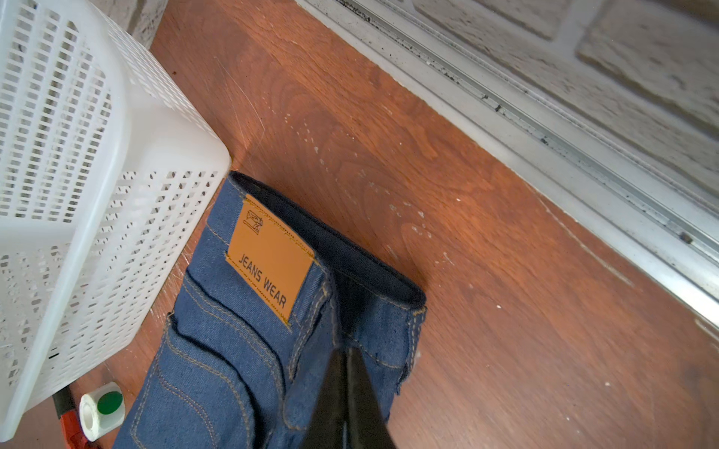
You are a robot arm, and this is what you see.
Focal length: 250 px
Question: Can you tell me which is farther away, the surface at (51, 347) or the surface at (431, 278)?
Answer: the surface at (51, 347)

Question: How far is the surface at (389, 232) from where the picture was taken?
Answer: roughly 17.7 cm

Question: For this image, determine the depth of the surface at (362, 171).
Answer: roughly 18.6 cm

Question: Now find how far the surface at (223, 367) is from the surface at (228, 215).
Answer: roughly 11.6 cm

Question: Is the surface at (255, 359) nearer than 30 cm to the camera or not? (Y/N)
Answer: Y

Question: Looking at this photo, what's the depth of the surface at (228, 215)?
Answer: roughly 20.6 cm

